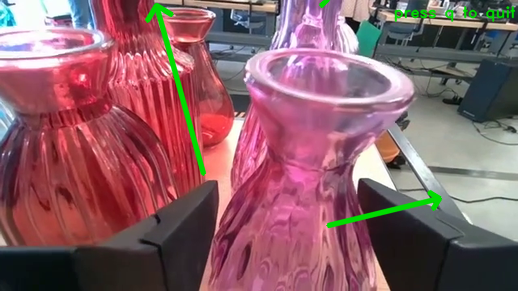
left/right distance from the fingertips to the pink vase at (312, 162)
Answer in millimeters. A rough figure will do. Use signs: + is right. 5
